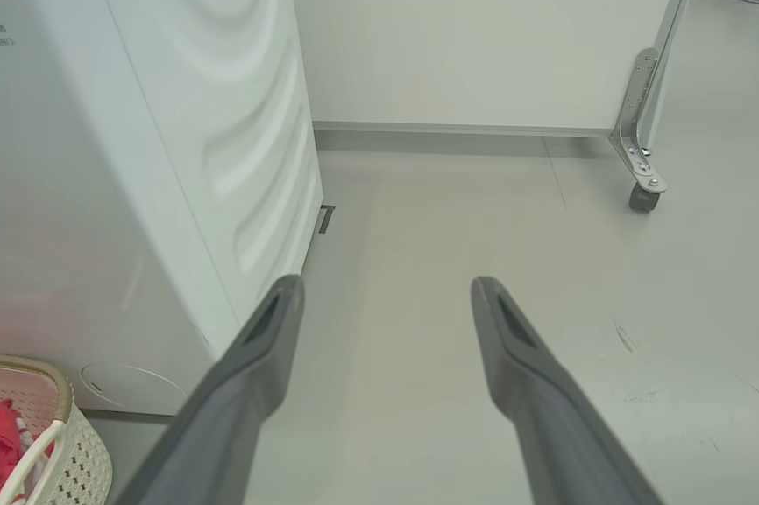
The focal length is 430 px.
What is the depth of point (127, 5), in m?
0.248
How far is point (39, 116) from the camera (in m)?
0.225
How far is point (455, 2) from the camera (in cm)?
69.6
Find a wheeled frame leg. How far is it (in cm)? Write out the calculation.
Location: (649, 189)
Edge pixels: (633, 69), (640, 211)
Size in the image = sqrt((640 - 633)**2 + (211 - 69)**2) = 142 px
True size ~ 25.2 cm
Depth = focal length * true size / size in the image = 430 * 25.2 / 142 = 76.3 cm
